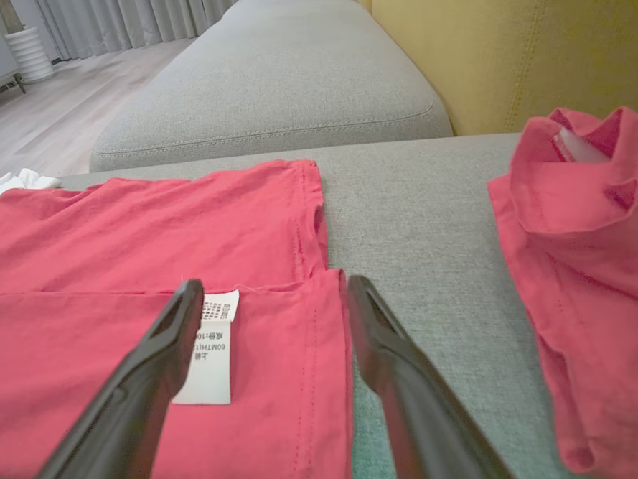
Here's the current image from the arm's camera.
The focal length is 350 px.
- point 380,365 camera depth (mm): 79
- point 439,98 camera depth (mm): 558
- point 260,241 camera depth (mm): 210
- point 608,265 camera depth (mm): 145
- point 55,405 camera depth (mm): 131
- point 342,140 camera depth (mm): 496
